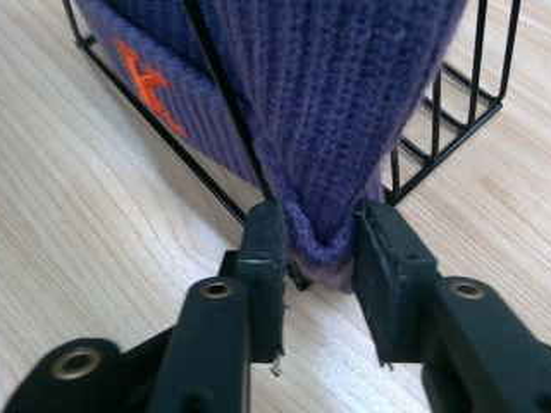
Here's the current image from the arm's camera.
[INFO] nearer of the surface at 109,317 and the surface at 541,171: The surface at 109,317.
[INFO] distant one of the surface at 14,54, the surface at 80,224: The surface at 14,54.
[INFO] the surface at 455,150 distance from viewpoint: 198 mm.
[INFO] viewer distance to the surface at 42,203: 179 mm.
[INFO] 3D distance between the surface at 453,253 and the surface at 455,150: 60 mm.
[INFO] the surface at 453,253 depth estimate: 174 mm.
